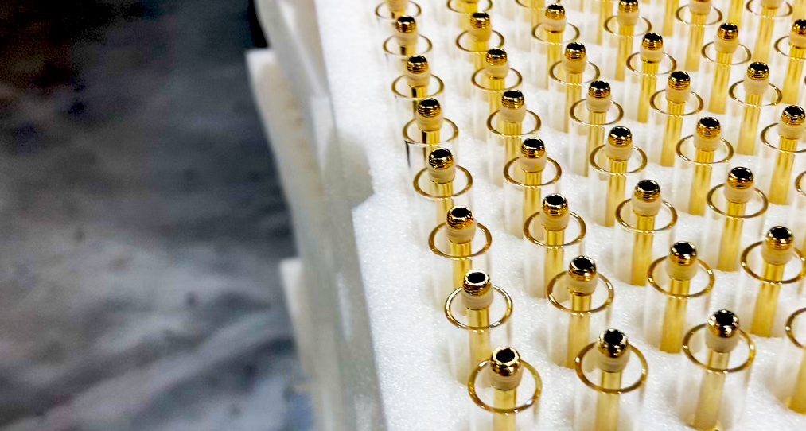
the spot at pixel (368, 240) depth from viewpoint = 35.3 cm
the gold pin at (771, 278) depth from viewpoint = 30.1 cm
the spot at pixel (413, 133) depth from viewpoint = 36.7 cm
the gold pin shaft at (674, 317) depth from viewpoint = 30.0 cm
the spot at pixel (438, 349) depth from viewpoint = 31.4 cm
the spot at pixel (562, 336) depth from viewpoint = 30.1 cm
